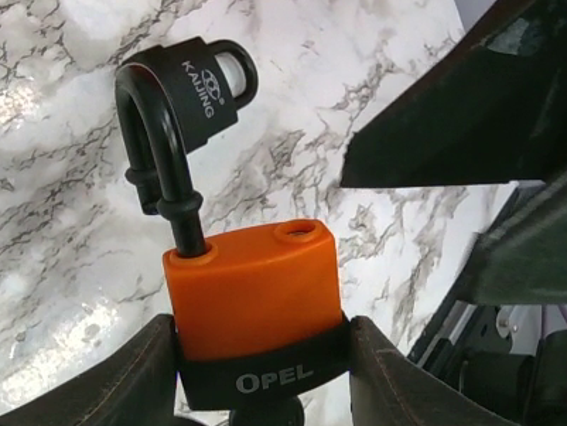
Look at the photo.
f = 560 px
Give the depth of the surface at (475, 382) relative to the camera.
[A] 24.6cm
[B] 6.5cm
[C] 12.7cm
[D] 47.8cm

D

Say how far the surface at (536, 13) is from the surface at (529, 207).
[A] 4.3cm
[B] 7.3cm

B

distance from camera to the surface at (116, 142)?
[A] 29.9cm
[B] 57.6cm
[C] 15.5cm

A

